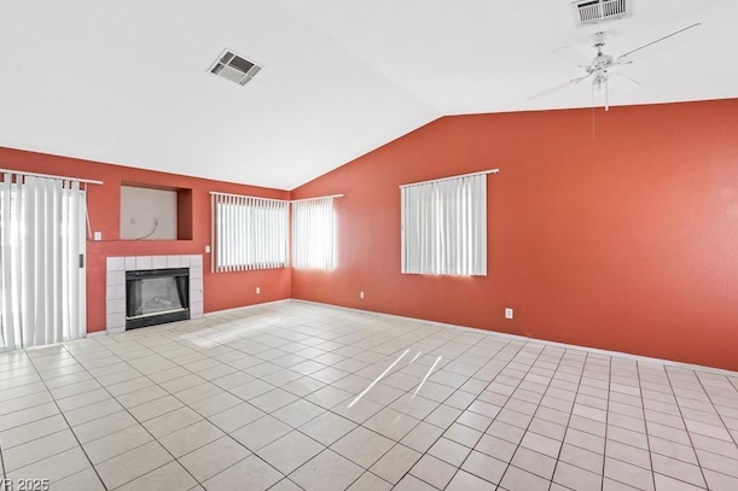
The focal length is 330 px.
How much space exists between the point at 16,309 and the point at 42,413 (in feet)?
7.52

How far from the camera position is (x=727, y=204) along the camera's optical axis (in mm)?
3253

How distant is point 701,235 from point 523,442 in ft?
9.82

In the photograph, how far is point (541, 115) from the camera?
4200 millimetres

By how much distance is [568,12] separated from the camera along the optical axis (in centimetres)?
234

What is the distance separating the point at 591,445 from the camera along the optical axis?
217 centimetres

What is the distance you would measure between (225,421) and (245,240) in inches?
176

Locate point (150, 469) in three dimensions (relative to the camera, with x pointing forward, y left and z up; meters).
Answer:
(1.92, 1.29, -1.32)

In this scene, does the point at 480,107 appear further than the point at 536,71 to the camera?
Yes

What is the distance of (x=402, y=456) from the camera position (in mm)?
2057

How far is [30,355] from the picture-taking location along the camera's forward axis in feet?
12.4

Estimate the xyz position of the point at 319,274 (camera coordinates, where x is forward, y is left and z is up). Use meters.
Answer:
(6.85, 1.04, -0.61)

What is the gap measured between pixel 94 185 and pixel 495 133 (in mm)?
5688

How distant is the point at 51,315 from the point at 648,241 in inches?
284

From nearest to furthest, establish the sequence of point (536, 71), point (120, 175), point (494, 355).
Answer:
1. point (536, 71)
2. point (494, 355)
3. point (120, 175)

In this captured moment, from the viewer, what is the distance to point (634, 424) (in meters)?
2.43

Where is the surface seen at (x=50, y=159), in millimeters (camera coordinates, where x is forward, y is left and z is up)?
(4200, 4142, 1115)

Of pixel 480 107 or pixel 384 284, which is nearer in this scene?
pixel 480 107

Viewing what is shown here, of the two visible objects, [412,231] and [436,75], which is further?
[412,231]

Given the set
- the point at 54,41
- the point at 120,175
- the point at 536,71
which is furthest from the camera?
the point at 120,175

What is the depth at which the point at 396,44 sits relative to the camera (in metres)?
3.07

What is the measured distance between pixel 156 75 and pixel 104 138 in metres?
1.54

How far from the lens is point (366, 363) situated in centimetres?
361
